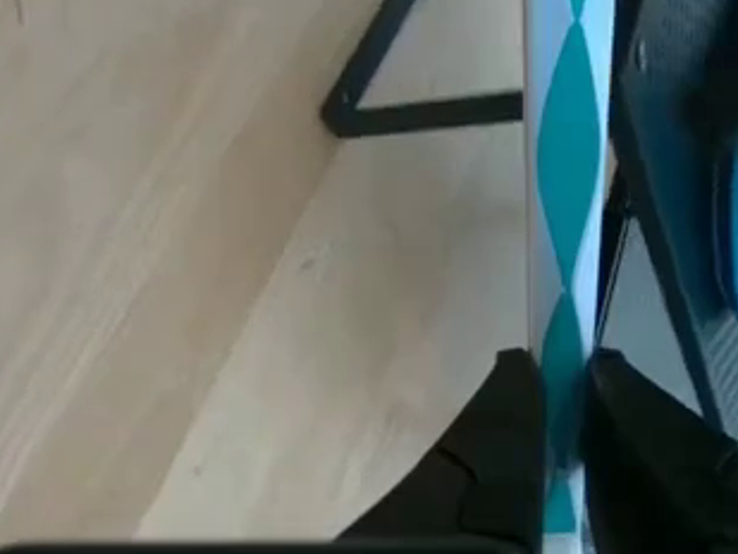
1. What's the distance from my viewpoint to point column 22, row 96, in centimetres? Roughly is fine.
approximately 23 centimetres
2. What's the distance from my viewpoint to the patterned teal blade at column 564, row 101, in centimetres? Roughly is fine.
approximately 10 centimetres
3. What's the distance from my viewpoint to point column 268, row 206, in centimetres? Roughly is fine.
approximately 32 centimetres
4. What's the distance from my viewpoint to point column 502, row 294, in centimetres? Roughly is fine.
approximately 49 centimetres
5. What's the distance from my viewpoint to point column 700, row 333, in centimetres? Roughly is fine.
approximately 37 centimetres
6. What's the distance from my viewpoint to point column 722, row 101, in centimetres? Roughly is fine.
approximately 13 centimetres
